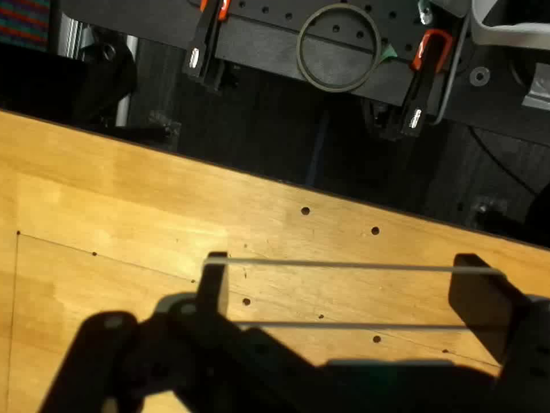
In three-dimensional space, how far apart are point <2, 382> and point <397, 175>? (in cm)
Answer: 96.0 centimetres
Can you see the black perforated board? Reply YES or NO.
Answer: YES
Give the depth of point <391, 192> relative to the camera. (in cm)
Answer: 114.6 centimetres
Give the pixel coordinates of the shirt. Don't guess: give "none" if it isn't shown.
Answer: none
